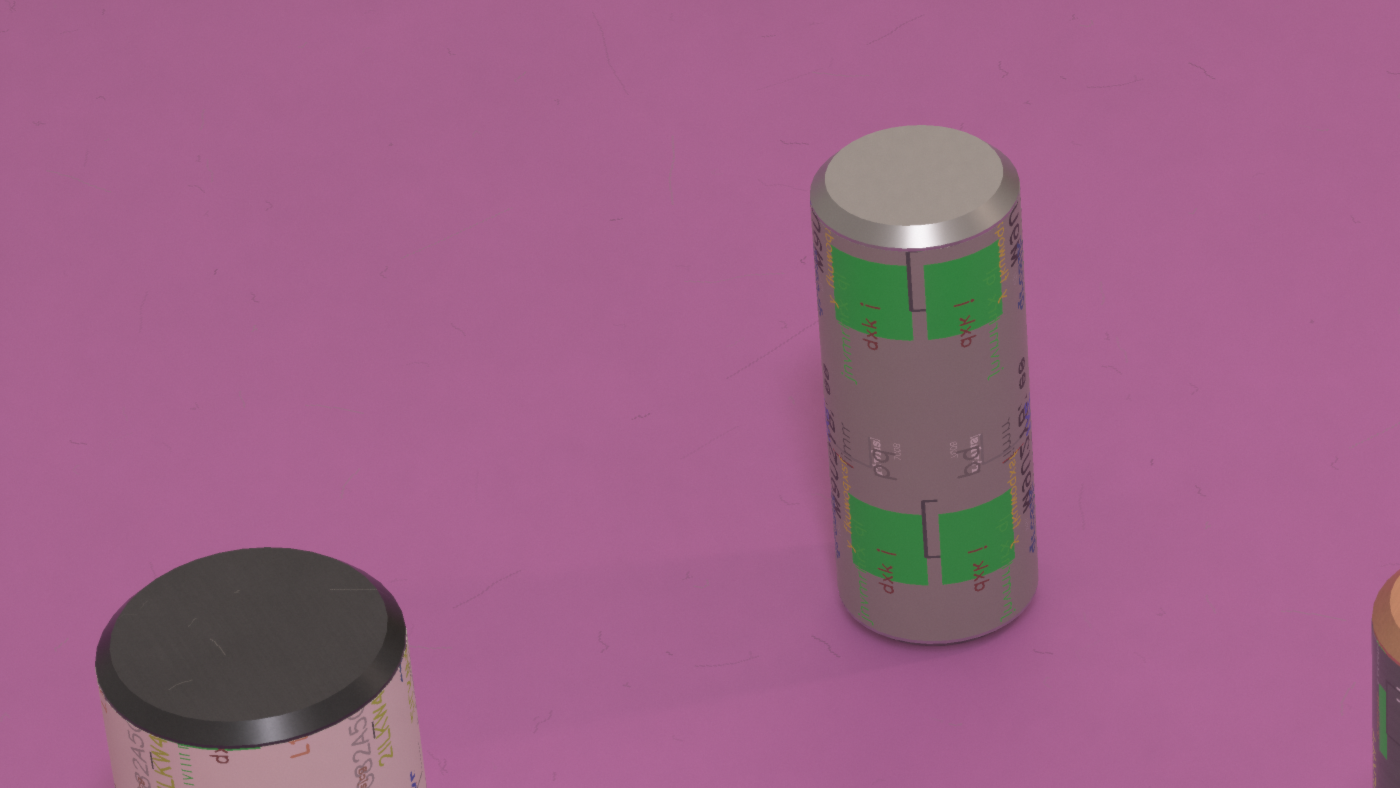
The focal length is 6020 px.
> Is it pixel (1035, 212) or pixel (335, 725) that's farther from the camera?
I'd go with pixel (1035, 212).
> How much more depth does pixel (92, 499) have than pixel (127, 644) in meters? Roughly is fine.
It's 0.2 metres farther away.
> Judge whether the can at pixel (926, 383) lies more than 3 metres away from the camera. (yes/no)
No.
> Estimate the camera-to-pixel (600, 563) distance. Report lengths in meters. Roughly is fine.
It's roughly 1.6 metres from the lens.
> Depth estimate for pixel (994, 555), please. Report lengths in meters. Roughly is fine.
Looks like 1.6 metres.
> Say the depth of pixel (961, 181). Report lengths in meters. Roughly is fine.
Looks like 1.5 metres.
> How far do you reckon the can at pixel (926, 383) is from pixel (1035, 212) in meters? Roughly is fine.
It comes to 0.2 metres.
